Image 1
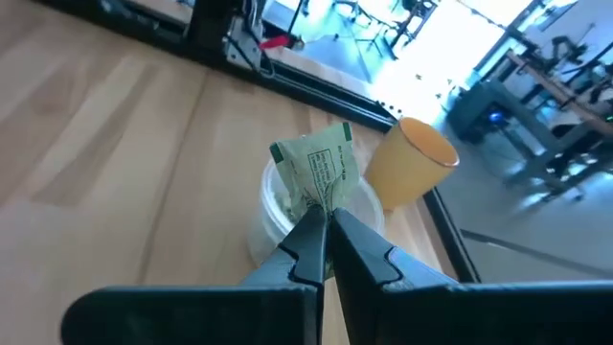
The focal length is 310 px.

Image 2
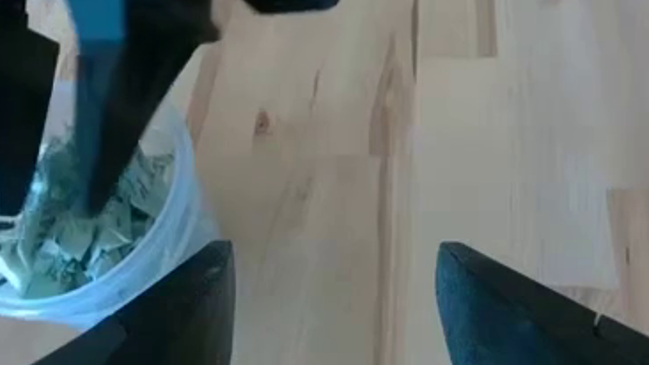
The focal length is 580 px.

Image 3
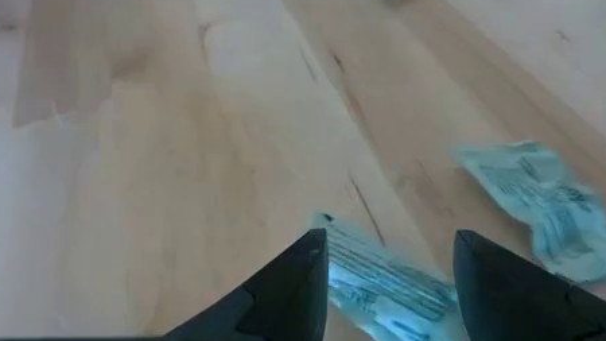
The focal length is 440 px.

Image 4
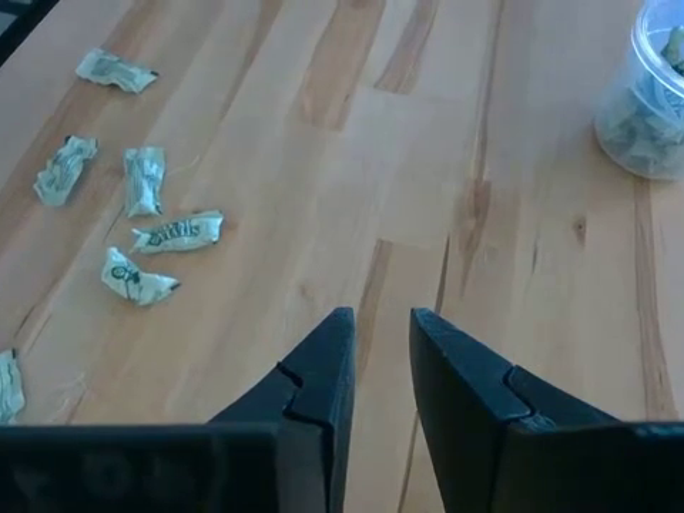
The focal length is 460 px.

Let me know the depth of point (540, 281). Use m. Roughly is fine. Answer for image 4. 0.3
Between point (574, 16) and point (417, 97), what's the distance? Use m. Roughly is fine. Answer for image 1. 1.6
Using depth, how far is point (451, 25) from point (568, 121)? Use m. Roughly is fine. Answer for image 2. 0.1
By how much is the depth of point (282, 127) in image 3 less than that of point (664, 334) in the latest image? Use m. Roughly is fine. 0.1
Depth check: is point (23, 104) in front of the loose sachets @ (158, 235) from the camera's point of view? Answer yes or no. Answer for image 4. No.
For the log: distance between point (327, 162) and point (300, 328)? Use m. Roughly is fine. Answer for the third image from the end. 0.1
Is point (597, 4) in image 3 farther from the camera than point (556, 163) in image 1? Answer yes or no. No.
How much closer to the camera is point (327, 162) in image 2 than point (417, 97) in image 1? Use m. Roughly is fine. 3.2
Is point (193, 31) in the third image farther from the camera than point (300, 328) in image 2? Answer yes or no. No.
